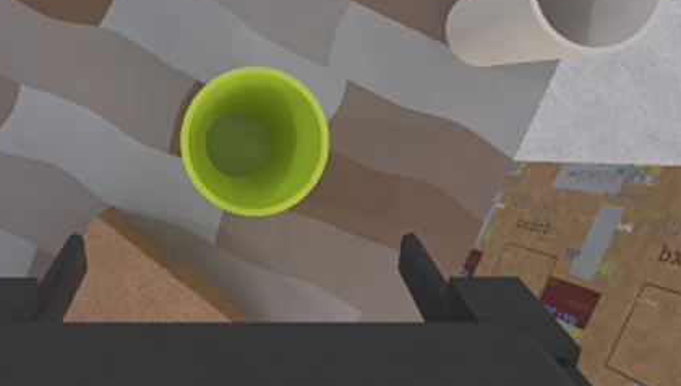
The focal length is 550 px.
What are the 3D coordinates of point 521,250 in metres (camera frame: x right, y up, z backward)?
(0.271, -0.090, -0.945)

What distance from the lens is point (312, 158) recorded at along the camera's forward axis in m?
0.262

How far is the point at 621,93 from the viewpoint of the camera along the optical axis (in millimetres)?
1239

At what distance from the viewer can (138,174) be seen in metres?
0.326

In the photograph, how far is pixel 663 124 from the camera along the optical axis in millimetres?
1268

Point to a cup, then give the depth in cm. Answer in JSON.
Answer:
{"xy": [255, 141], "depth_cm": 34.0}

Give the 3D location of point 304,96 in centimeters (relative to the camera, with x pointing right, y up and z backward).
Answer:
(-1.8, 4.3, -24.8)

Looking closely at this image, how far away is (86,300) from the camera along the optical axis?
0.270 metres

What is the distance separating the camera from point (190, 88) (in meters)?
0.331

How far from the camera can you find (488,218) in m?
1.069

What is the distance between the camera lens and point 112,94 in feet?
1.043
